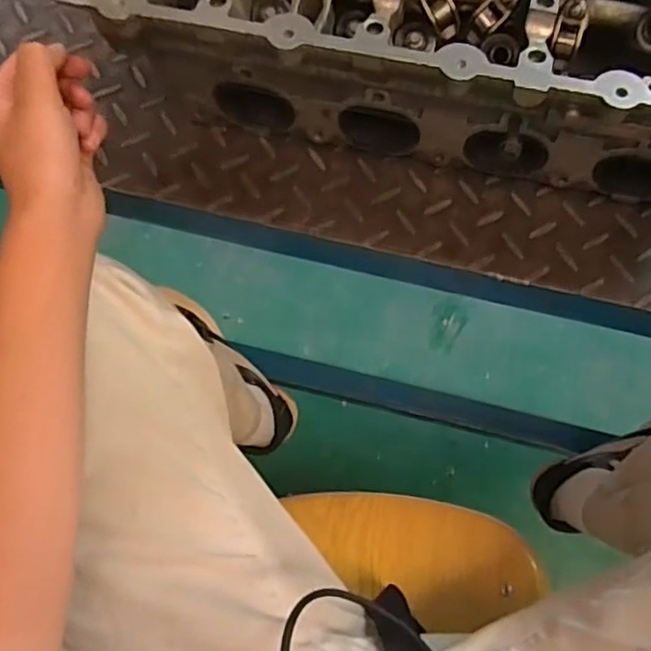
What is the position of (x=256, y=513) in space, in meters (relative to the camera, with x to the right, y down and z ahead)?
(-0.052, 0.147, 0.499)

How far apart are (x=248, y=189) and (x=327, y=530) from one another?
0.34m

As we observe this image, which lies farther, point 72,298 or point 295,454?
point 295,454

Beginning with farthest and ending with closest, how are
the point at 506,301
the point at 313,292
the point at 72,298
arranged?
the point at 313,292
the point at 506,301
the point at 72,298

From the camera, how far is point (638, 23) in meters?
0.38

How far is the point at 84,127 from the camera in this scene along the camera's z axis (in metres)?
0.42

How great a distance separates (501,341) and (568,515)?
460mm

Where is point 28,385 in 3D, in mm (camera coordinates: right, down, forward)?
(-166, 34, 377)

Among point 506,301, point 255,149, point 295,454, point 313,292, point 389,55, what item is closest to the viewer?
point 389,55

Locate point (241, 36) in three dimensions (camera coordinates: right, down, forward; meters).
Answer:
(-0.047, -0.168, 0.372)

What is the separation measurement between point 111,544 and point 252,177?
27.4cm

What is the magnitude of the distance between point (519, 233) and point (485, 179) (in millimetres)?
53

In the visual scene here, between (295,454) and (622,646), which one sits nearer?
(622,646)

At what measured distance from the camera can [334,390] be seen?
2.820ft

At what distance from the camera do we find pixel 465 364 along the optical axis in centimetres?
113.4

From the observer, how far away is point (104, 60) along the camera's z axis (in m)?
0.54

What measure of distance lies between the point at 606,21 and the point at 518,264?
16.5cm

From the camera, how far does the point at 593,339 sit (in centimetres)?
110.8

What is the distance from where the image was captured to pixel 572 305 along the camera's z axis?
436 millimetres

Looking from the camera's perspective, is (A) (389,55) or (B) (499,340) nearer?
(A) (389,55)

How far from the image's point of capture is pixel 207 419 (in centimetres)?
48.8

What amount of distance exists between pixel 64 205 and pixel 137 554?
0.733 feet

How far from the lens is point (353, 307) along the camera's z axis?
1.18 meters
